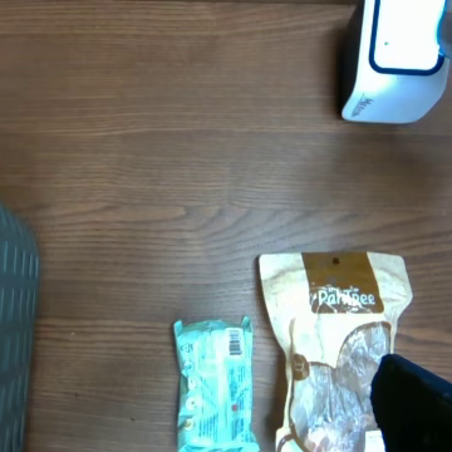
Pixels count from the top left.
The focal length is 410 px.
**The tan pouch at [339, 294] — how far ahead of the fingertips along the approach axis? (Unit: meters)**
Roughly 0.252 m.

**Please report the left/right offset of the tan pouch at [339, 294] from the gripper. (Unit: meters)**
Roughly 0.155 m to the right for the tan pouch at [339, 294].

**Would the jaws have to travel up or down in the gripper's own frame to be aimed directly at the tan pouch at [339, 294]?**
In the gripper frame, pointing straight at the tan pouch at [339, 294] requires the gripper to move down.

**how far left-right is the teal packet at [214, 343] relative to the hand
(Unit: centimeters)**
Estimate: 3.5 cm to the right.

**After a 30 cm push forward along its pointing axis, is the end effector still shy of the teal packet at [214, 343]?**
no

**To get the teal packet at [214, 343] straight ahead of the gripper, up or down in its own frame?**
In gripper coordinates, the vertical direction toward the teal packet at [214, 343] is down.

